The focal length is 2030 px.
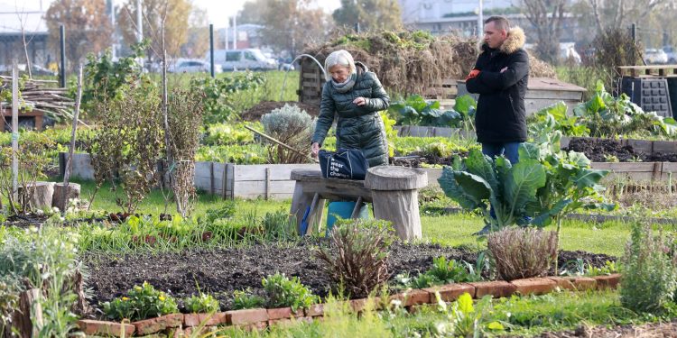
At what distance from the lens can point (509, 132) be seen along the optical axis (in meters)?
16.5

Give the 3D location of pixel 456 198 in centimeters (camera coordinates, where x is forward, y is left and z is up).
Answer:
(1481, -86, -22)

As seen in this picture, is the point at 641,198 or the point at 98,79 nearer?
the point at 641,198

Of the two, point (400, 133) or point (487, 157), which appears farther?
point (400, 133)

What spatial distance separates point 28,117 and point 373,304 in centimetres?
2738

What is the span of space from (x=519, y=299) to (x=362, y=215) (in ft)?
15.4

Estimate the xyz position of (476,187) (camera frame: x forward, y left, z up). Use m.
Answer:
(14.40, -0.98, -0.13)

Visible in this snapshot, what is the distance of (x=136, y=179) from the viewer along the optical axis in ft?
56.9

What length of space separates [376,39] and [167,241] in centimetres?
2763

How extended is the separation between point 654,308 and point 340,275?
1784mm

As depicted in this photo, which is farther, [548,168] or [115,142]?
[115,142]

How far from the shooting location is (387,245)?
37.3 ft

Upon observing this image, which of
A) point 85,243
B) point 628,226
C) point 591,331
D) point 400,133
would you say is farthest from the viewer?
point 400,133

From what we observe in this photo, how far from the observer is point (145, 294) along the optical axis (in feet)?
33.3

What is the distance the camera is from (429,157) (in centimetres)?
2450

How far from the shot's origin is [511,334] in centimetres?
940

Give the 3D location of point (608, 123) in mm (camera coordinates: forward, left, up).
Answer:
(28937, -3851, 643)

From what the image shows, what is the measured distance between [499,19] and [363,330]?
8.65 m

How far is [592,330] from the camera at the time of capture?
9.54 m

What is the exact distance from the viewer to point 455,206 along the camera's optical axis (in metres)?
19.6

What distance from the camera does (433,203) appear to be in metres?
20.2

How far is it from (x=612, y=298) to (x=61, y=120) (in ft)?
94.1

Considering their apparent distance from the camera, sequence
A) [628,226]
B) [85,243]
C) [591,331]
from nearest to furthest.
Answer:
1. [591,331]
2. [85,243]
3. [628,226]
